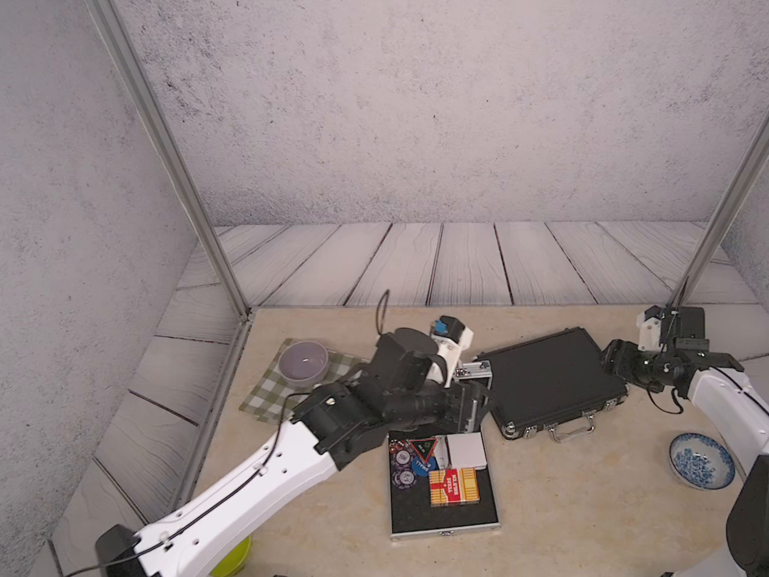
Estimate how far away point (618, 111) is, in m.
0.889
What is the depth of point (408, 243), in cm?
112.7
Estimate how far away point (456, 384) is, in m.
0.592
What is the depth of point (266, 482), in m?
0.441
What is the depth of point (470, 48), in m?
0.809
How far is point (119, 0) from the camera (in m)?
0.747
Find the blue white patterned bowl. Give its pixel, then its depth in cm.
(692, 460), 93.4 cm
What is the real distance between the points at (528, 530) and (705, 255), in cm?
78.1
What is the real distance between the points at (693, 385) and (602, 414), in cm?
39.6
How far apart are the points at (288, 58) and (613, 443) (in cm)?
97.8
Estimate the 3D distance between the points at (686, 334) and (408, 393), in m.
0.454
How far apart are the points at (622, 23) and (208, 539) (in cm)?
95.9
